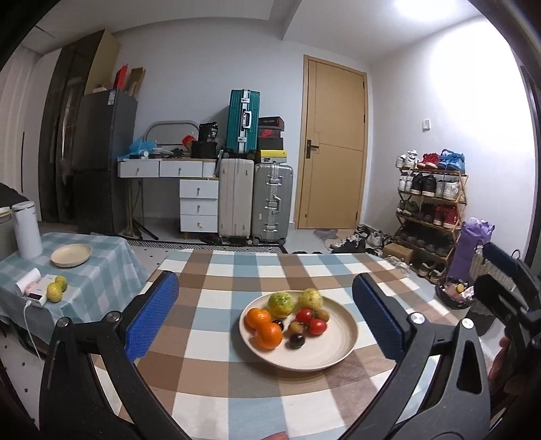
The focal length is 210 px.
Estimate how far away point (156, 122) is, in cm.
223.4
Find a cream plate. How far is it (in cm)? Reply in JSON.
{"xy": [325, 350], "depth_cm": 31.0}
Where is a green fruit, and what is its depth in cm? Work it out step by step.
Position in the image: (280, 301)
Endpoints: (267, 304), (294, 304)
Size in the image = 294 − 267 = 27 px
True size ≈ 5.5 cm
Depth = focal length × true size / size in the image = 210 × 5.5 / 27 = 42.8 cm
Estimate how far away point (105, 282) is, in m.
0.61
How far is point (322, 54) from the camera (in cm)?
238.8
